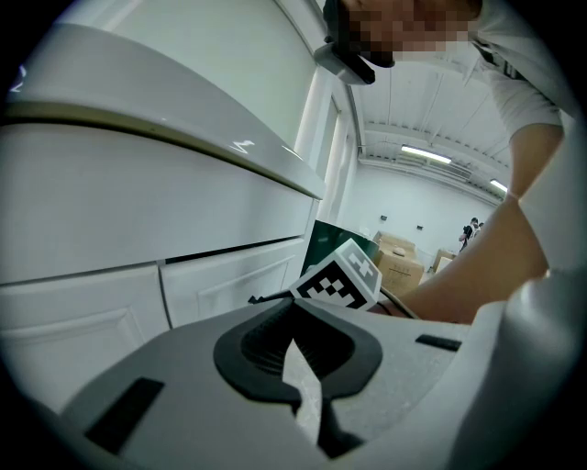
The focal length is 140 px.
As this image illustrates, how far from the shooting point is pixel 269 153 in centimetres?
15.7

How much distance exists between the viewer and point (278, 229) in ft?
0.835

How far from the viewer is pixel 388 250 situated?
4.914 ft

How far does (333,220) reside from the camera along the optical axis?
122.55 inches

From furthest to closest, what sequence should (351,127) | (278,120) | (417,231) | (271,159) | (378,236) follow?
(417,231), (351,127), (378,236), (278,120), (271,159)

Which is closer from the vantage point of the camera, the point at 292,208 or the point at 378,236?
the point at 292,208

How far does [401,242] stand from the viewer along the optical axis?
160.0 centimetres

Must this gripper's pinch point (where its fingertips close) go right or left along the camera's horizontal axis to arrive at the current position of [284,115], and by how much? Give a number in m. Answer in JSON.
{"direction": "left", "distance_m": 0.064}

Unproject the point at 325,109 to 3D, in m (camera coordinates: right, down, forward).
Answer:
(0.366, -1.324, 1.170)

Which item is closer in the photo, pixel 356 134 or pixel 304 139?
pixel 304 139

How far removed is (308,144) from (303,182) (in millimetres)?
1241

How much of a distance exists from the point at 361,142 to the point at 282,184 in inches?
163.43

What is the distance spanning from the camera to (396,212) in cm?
341.2

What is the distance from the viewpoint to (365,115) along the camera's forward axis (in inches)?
86.35

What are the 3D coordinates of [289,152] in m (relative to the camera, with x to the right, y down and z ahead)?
(-0.003, -0.118, 0.189)

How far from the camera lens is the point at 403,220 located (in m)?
3.348

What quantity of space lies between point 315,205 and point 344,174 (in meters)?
2.971

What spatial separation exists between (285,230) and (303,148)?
1.284 metres

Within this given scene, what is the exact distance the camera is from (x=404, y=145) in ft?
8.427

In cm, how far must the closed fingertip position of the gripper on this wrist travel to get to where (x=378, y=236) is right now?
219.7

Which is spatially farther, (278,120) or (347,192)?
(347,192)

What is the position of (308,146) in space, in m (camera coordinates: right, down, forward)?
(0.170, -0.844, 1.222)

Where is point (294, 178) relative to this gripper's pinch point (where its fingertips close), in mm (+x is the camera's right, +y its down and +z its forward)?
(-2, -145, 116)

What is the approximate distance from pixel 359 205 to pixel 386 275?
2894 mm

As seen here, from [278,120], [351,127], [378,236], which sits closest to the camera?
[278,120]

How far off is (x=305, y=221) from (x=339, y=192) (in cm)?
294.0
